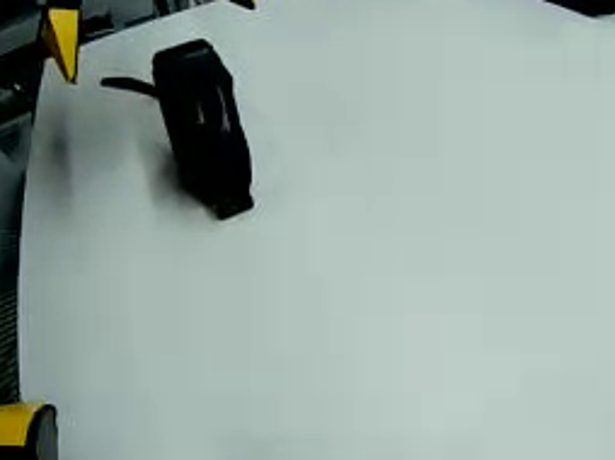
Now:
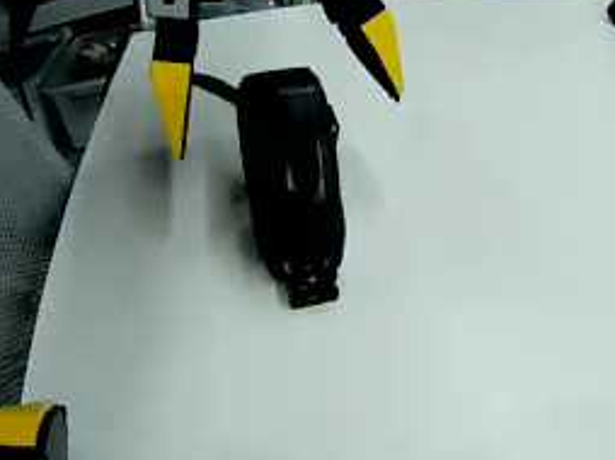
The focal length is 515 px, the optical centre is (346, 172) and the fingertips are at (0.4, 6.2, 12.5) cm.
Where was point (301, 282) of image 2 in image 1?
[223, 203]
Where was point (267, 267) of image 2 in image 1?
[195, 197]
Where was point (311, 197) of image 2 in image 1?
[218, 128]
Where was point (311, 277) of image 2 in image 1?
[230, 195]
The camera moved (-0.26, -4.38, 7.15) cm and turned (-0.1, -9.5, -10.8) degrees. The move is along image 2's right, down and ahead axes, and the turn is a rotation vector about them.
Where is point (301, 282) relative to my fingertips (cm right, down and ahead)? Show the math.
Same point in image 1: (223, 203)
Lens distortion: small
Corrected for the turn = (223, 203) rotated by (0.1, 9.5, 10.8) degrees = (307, 186)
Disparity in y = 186 − 282 = -96 px
Pixels from centre = 186 − 172 = 14 px
Depth = (focal length × move down − pixels from centre × move ahead) ÷ disparity = (515 × (-4.38) − 14 × 7.15) ÷ (-96) = (-2255.7 − 100.1) ÷ (-96) = -2355.8 ÷ (-96) = 24.5 cm
Right of the camera = (x − centre x) × depth ÷ focal length = (301 − 346) × 24.5 ÷ 515 = -2.1 cm
Down from the camera = (y − centre y) × depth ÷ focal length = (282 − 172) × 24.5 ÷ 515 = 5.2 cm
Offset = (right, down, depth) − fingertips = (-2.1, 5.2, 24.5) − (0.4, 6.2, 12.5) = (-2.5, -1.0, 12.0) cm
Between the fingers? no
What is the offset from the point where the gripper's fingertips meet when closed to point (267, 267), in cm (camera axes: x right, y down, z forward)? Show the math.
Same point in image 1: (195, 197)
Lens distortion: small
Corrected for the turn = (195, 197) rotated by (0.1, 9.5, 10.8) degrees = (282, 175)
Disparity in y = 175 − 267 = -92 px
Pixels from centre = 175 − 172 = 3 px
Depth = (focal length × move down − pixels from centre × move ahead) ÷ disparity = (515 × (-4.38) − 3 × 7.15) ÷ (-92) = (-2255.7 − 21.45) ÷ (-92) = -2277.15 ÷ (-92) = 24.8 cm
Right of the camera ≈ -3.9 cm
Down from the camera ≈ 4.7 cm
Offset = (right, down, depth) − fingertips = (-3.9, 4.7, 24.8) − (0.4, 6.2, 12.5) = (-4.3, -1.5, 12.3) cm
Between the fingers? no
